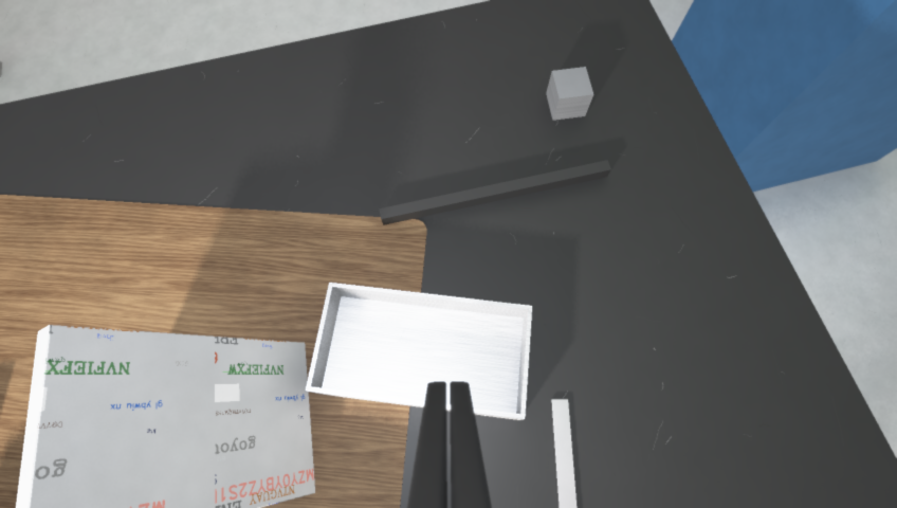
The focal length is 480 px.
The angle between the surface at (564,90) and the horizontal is 1 degree.
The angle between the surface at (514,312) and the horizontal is 88 degrees.
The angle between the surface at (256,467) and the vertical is 32 degrees.
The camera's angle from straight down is 20 degrees.
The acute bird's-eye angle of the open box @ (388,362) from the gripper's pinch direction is 8 degrees.
